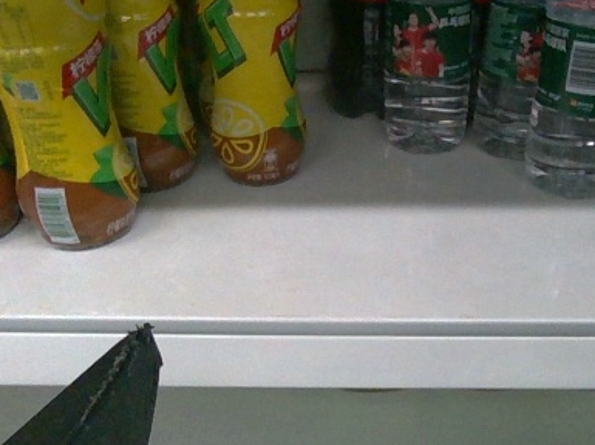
**At what distance from the camera does pixel (419, 379) appear?
a) 9.4 cm
b) 58.9 cm
c) 32.0 cm
d) 17.3 cm**
c

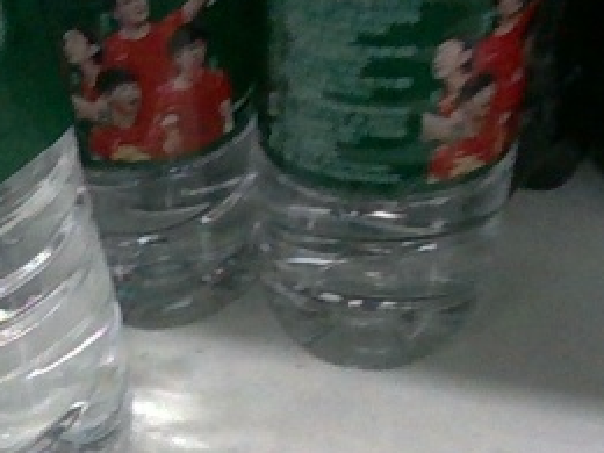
**At what distance from the camera does pixel (114, 24) appear?
a) 21.1 cm
b) 9.1 cm
c) 13.9 cm**
a

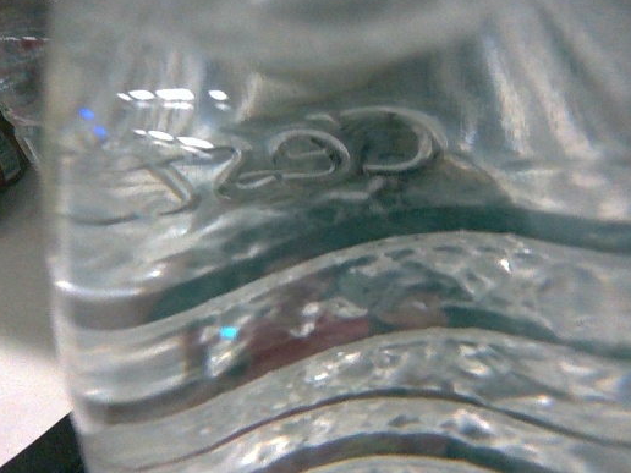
**At what distance from the camera does pixel (42, 469) appear?
a) 11.0 cm
b) 6.7 cm**
b

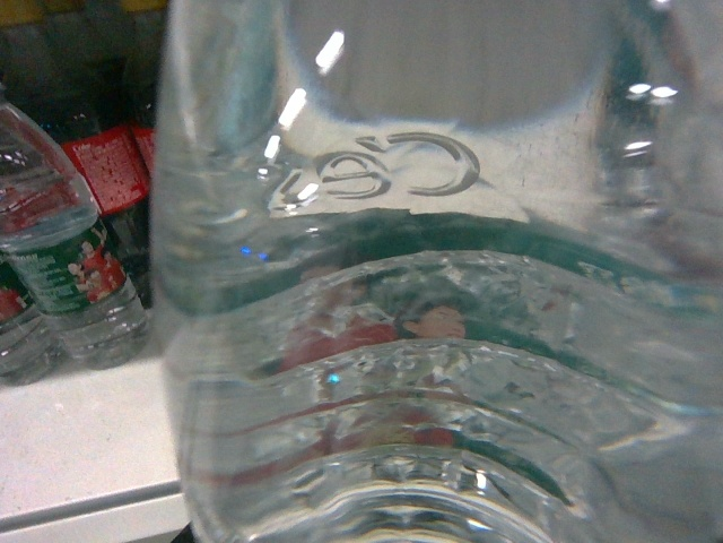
**At what distance from the camera does pixel (62, 276) appear?
a) 21.0 cm
b) 44.7 cm
c) 14.4 cm
d) 30.6 cm**
d

